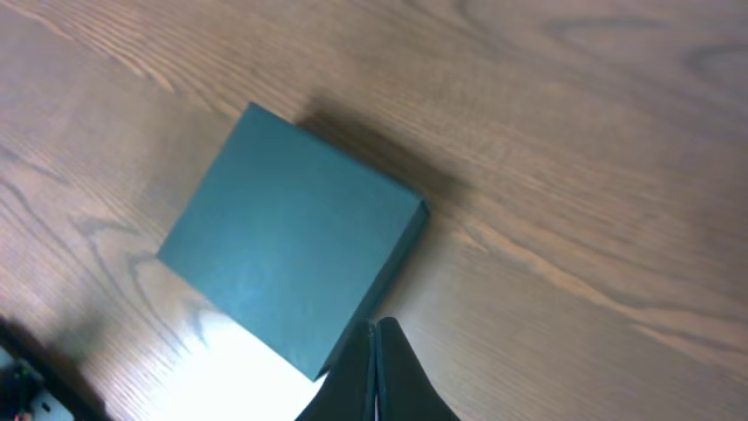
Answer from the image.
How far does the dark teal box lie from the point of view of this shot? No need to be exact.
339 millimeters
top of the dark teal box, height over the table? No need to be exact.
85 millimeters
